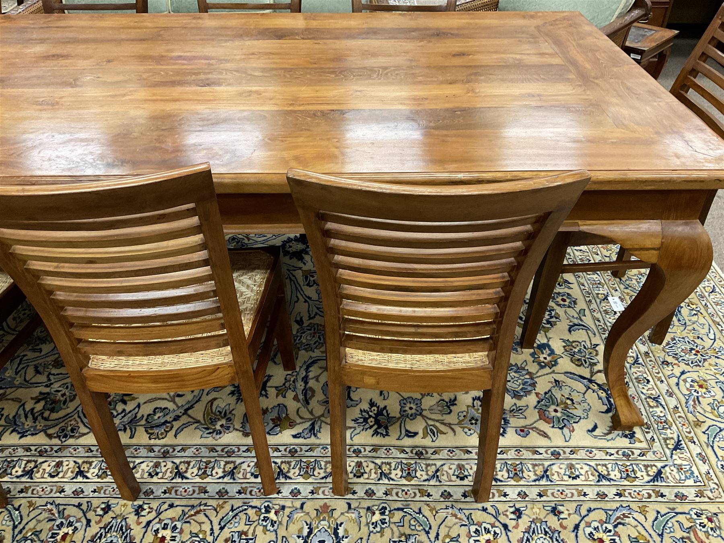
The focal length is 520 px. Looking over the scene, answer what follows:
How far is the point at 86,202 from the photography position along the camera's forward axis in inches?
28.3

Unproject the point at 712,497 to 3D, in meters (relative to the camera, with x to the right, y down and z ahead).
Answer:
(0.86, 0.56, 1.29)

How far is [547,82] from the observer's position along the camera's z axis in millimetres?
1352

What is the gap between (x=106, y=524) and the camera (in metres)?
1.25

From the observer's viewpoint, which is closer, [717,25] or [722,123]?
[717,25]

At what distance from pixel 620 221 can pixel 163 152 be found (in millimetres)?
949

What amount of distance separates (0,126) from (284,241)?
3.72 ft

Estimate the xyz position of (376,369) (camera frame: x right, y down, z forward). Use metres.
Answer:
(0.03, 0.20, 1.07)

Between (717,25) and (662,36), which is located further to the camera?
(662,36)

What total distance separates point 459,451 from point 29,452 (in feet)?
3.75

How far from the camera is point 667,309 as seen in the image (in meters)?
1.21

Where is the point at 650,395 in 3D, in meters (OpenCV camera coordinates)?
(0.84, 0.36, 1.53)

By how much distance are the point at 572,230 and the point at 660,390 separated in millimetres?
751

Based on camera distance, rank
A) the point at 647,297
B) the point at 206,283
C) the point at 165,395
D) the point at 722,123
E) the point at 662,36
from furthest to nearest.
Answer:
1. the point at 662,36
2. the point at 722,123
3. the point at 165,395
4. the point at 647,297
5. the point at 206,283

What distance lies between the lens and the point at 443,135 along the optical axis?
1.13m

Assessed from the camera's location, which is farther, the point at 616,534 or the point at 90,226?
the point at 616,534

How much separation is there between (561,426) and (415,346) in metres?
0.66

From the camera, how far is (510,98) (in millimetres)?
1277

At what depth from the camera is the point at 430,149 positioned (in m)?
1.08

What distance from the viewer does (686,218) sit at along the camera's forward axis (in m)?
1.07

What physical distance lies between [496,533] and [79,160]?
4.01 feet

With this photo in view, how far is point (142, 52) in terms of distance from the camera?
5.08 ft

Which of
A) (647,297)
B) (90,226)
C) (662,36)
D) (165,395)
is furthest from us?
(662,36)
